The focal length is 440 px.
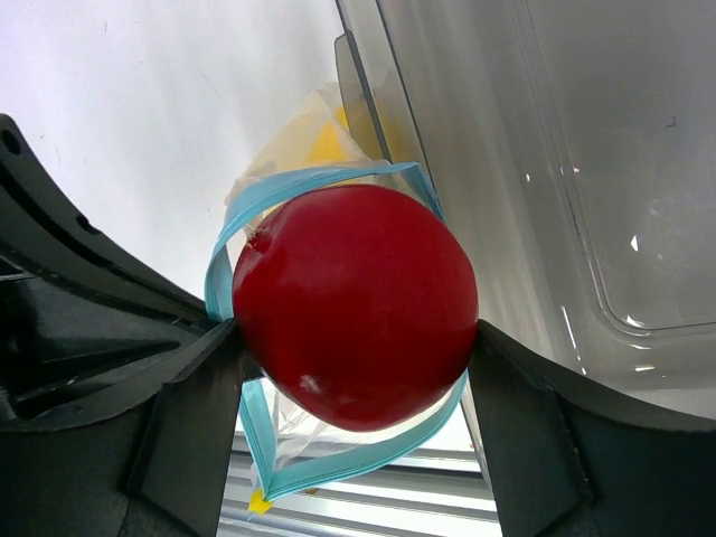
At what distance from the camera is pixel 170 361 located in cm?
10.4

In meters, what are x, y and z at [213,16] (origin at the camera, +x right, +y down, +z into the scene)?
(-0.113, -0.195, 0.329)

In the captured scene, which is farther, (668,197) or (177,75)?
(177,75)

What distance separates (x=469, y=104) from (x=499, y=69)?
2.4 centimetres

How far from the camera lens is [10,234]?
0.380 feet

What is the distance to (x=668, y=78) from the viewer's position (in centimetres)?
21.4

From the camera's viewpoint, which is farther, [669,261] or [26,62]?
[26,62]

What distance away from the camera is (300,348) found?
11.7 cm

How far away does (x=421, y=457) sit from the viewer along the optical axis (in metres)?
0.34

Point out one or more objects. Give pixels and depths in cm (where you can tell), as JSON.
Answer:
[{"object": "glossy red fruit", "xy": [352, 281], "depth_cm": 11.3}, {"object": "blue zipper", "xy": [337, 471]}]

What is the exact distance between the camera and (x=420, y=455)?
34.1cm

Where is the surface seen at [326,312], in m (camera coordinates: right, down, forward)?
(-0.009, 0.010, 0.114)

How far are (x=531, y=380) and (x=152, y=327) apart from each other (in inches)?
4.84

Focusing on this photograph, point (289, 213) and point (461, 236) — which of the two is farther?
point (461, 236)

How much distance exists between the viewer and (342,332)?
114 mm

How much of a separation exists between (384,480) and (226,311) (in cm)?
26.8

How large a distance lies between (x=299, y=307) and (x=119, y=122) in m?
0.39

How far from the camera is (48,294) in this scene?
5.31 inches
